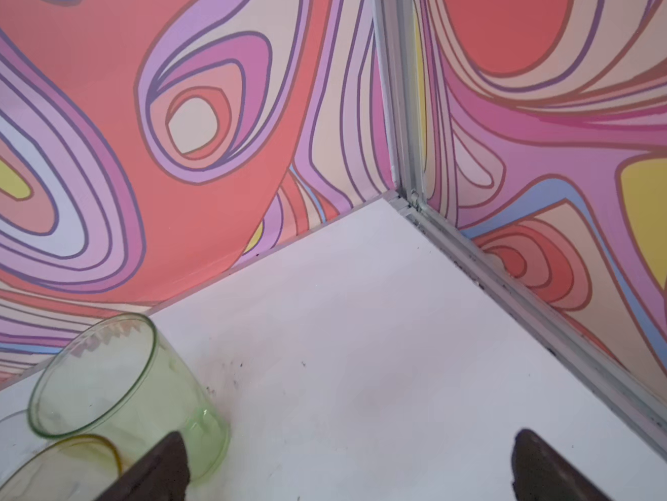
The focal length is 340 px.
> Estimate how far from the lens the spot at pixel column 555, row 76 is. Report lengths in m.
0.259
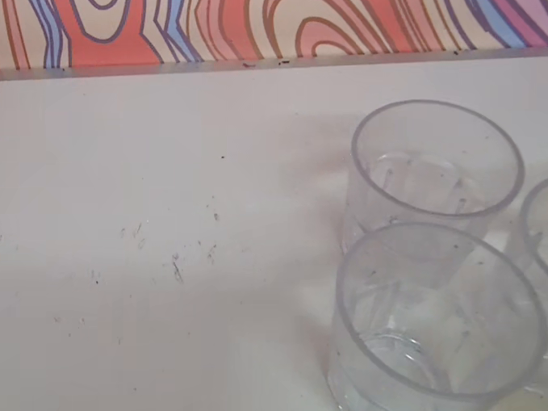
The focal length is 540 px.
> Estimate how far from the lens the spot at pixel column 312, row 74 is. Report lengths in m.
0.512
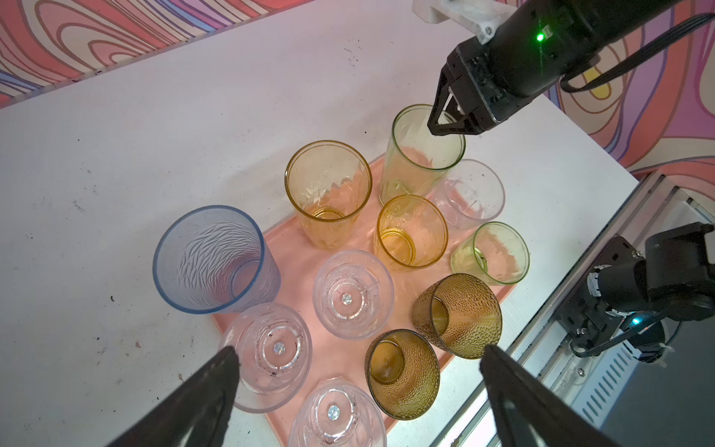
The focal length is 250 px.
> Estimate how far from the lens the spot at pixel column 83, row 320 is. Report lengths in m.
0.292
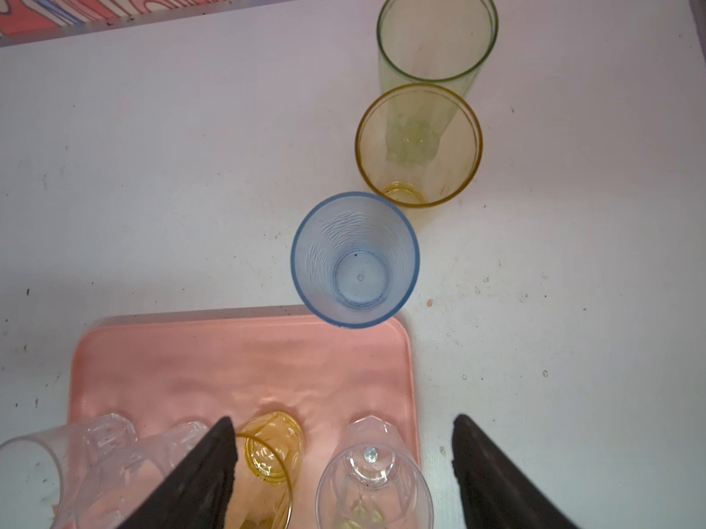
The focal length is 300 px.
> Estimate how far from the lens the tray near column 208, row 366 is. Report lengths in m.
0.327
